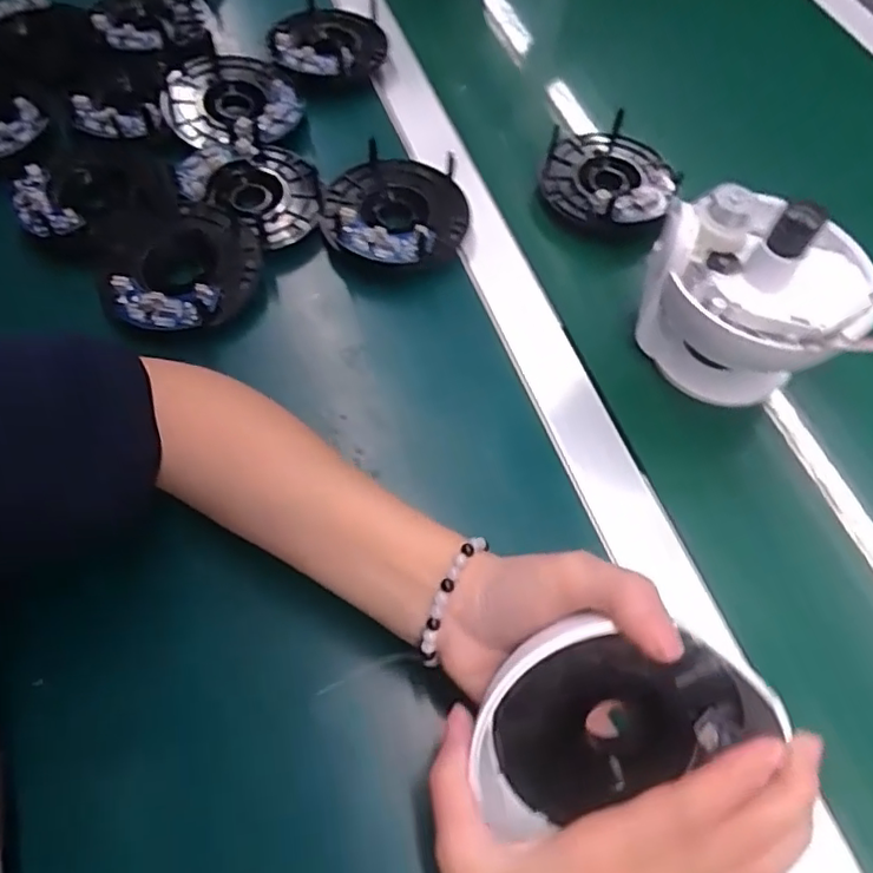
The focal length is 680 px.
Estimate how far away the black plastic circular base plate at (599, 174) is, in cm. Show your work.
Endpoints: (539, 175), (680, 175)
Actual size ≈ 10.5 cm
Size in the image = 680 - 539 = 141 px
Distance from the camera = focal length * actual size / size in the image = 680 * 10.5 / 141 = 50.6 cm
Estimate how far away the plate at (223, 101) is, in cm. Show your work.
Endpoints: (160, 110), (303, 101)
Actual size ≈ 11.1 cm
Size in the image = sqrt((303 - 160)^2 + (110 - 101)^2) = 143 px
Distance from the camera = focal length * actual size / size in the image = 680 * 11.1 / 143 = 52.8 cm
